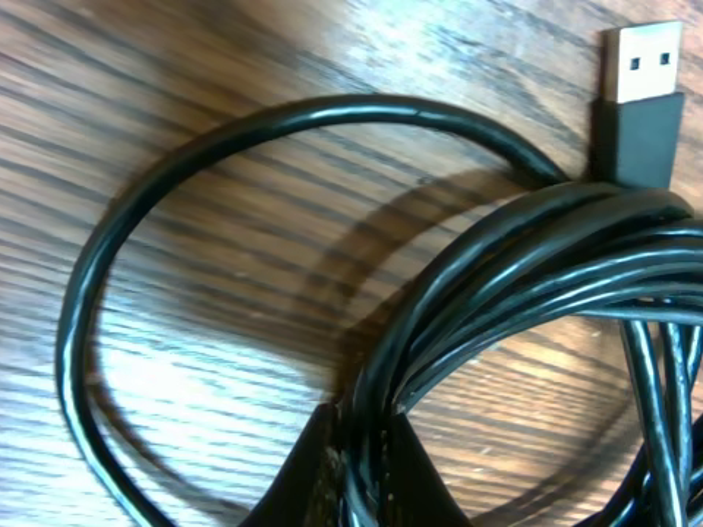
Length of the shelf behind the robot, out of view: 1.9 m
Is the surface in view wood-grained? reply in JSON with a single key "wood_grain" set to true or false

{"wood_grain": true}

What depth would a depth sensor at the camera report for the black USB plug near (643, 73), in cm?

8.8 cm.

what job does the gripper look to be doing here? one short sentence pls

It seems to be grasping a bundled black cable on a wooden surface.

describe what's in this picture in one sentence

A looped black cable with a USB plug lies on a wood-grain surface, with dark gripper fingers at the bottom edge.

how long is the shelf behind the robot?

1.9 m

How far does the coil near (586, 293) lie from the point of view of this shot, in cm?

8.7 cm.

